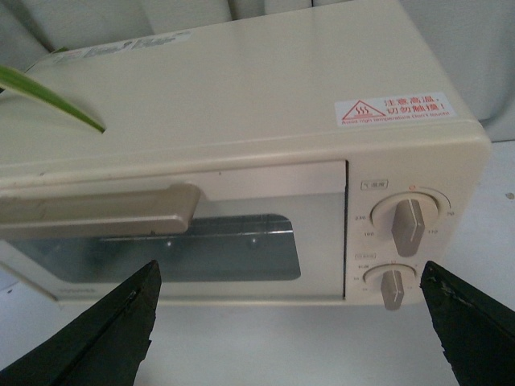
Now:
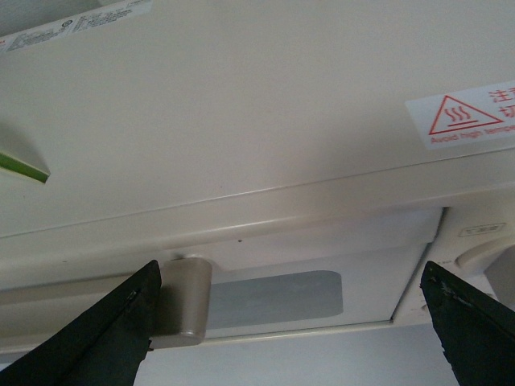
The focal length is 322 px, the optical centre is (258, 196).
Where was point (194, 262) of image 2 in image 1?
[189, 186]
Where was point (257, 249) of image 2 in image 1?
[230, 182]
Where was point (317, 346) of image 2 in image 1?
[284, 321]
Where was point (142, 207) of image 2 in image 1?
[162, 147]
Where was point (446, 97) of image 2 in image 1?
[359, 101]
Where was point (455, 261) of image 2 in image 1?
[369, 218]
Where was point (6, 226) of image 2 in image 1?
[75, 154]
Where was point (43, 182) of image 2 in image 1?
[102, 132]
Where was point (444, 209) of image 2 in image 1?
[346, 162]
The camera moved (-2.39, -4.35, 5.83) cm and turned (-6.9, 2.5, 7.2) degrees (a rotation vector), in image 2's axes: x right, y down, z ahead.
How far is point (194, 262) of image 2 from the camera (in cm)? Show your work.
Match in image 1: (189, 186)
Lens distortion: small
With the camera's turn undone = (189, 186) rotated by (6.9, -2.5, -7.2) degrees = (170, 156)
Parallax in y = 156 − 262 = -106 px
Pixels from centre = 156 − 196 = -40 px
Depth = (focal length × move down − pixels from centre × move ahead) ÷ parallax = (322 × (-4.35) − (-40) × 5.83) ÷ (-106) = (-1400.7 − (-233.2)) ÷ (-106) = -1167.5 ÷ (-106) = 11.0 cm
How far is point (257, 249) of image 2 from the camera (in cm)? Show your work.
Match in image 1: (230, 182)
Lens distortion: small
With the camera's turn undone = (230, 182) rotated by (6.9, -2.5, -7.2) degrees = (211, 147)
Parallax in y = 147 − 249 = -102 px
Pixels from centre = 147 − 196 = -49 px
Depth = (focal length × move down − pixels from centre × move ahead) ÷ parallax = (322 × (-4.35) − (-49) × 5.83) ÷ (-102) = (-1400.7 − (-285.67)) ÷ (-102) = -1115.03 ÷ (-102) = 10.9 cm
